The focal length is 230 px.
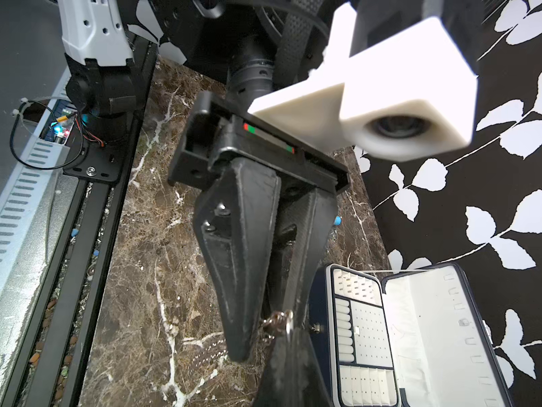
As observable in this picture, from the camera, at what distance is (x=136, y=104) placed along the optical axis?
376 mm

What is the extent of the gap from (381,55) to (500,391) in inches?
20.33

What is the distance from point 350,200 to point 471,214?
0.316 meters

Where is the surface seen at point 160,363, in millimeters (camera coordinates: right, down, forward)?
(-155, 211, 330)

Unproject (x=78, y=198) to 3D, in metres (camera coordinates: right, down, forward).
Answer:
(-0.300, -0.007, 0.382)

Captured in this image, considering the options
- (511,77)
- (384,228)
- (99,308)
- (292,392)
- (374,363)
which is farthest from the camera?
(384,228)

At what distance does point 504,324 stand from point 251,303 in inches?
25.67

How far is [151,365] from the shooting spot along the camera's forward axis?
0.324 meters

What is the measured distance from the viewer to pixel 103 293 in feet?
1.142

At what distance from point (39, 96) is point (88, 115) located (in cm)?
12.0

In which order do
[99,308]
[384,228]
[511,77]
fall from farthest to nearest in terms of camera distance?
[384,228], [511,77], [99,308]

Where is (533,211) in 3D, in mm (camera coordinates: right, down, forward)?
(560, 15, 440)

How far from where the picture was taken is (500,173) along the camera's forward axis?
1.642 feet

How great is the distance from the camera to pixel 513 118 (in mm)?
499

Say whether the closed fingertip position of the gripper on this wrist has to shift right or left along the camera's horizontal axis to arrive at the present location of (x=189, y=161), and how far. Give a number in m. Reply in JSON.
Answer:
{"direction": "left", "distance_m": 0.047}

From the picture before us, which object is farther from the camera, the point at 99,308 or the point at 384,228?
the point at 384,228

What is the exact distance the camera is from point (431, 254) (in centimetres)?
59.6

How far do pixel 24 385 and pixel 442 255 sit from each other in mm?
797

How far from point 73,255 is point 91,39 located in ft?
0.883

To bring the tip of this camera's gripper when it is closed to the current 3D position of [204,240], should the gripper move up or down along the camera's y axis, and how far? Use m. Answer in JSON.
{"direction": "up", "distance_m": 0.036}

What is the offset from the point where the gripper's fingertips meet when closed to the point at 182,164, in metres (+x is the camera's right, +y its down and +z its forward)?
(-0.051, -0.070, 0.022)

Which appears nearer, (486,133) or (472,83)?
(472,83)

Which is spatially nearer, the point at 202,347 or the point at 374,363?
the point at 202,347

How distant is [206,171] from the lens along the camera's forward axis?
11.6 cm

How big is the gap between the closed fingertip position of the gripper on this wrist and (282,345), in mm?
18

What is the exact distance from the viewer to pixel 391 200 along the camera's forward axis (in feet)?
2.418

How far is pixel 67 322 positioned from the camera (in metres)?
0.311
